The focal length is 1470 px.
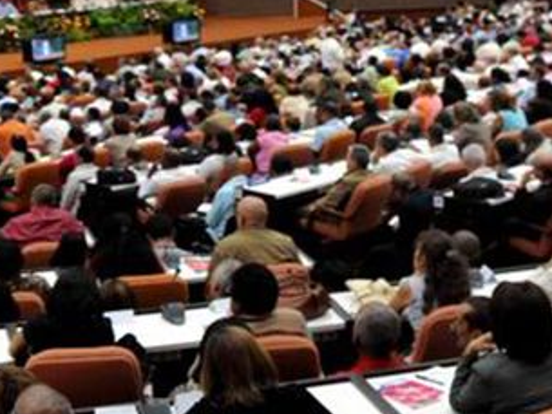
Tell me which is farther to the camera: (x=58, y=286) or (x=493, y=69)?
(x=493, y=69)

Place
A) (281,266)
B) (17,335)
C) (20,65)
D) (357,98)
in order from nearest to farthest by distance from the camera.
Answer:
(17,335), (281,266), (357,98), (20,65)

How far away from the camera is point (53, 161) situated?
1190 cm

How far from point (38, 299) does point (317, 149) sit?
197 inches

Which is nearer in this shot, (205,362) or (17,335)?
(205,362)

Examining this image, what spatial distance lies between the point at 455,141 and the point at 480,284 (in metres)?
4.09

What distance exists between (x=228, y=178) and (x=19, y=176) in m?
1.72

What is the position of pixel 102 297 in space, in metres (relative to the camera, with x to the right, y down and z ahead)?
(-0.84, 0.44, 7.17)

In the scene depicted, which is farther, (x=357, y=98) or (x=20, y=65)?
(x=20, y=65)

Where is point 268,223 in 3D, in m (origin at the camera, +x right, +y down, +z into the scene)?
(-0.05, 0.11, 10.38)

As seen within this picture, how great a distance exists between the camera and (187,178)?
10777 millimetres

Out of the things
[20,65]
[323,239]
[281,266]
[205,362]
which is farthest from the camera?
[20,65]

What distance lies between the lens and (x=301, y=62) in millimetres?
18847

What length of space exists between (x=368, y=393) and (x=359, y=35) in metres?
17.2

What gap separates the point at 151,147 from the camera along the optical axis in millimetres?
12562

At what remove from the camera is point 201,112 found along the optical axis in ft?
47.0

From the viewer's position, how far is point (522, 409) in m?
5.31

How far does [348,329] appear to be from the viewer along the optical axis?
715 cm

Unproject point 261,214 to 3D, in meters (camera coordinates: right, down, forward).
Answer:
(-0.08, 0.04, 8.28)

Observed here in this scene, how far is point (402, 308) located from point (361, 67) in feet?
35.0

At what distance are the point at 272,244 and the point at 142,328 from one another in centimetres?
135

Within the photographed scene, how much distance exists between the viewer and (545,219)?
9.82 metres

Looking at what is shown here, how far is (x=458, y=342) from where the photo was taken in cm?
632
